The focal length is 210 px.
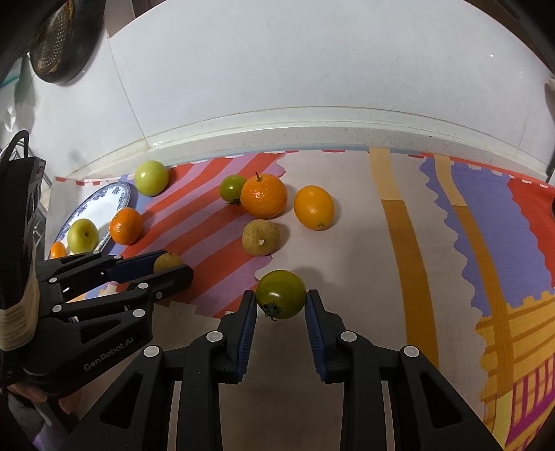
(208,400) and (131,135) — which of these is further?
(131,135)

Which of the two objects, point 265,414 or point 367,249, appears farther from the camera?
point 367,249

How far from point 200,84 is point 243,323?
0.251 meters

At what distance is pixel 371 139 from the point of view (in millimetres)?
208

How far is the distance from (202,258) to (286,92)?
0.191m

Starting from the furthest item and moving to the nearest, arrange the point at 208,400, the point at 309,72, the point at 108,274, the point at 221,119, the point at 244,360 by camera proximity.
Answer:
the point at 221,119, the point at 309,72, the point at 108,274, the point at 244,360, the point at 208,400

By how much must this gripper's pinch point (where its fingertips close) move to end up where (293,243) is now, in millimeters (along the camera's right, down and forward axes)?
(9, -33, 39)

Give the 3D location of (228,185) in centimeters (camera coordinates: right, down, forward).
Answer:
(-4.9, -5.0, 19.4)

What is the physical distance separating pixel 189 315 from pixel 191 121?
0.762 ft

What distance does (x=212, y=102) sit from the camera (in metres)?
0.208

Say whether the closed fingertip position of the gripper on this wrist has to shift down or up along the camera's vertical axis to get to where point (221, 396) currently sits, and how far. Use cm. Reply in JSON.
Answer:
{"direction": "down", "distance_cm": 6.2}

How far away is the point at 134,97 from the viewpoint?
0.192 metres

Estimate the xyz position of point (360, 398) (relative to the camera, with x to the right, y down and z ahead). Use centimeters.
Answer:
(2.3, 4.5, 4.5)

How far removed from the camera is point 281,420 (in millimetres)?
91

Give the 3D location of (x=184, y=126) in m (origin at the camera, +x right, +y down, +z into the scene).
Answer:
(-0.128, -0.150, 0.236)

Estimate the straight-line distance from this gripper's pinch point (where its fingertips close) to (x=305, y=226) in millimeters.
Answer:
64

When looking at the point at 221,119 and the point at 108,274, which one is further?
the point at 221,119

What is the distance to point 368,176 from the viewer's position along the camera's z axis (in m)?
0.203

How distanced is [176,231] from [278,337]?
143 millimetres

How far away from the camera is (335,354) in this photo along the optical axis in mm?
70

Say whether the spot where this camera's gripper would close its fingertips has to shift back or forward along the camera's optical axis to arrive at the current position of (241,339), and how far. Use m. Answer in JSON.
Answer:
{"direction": "back", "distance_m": 0.052}

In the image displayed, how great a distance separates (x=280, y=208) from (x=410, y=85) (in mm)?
200

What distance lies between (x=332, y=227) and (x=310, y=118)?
0.132 metres

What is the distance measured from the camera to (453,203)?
0.170 meters

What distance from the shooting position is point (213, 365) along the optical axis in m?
0.064

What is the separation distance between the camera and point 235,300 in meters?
0.145

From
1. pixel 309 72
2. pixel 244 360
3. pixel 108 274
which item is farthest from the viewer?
pixel 309 72
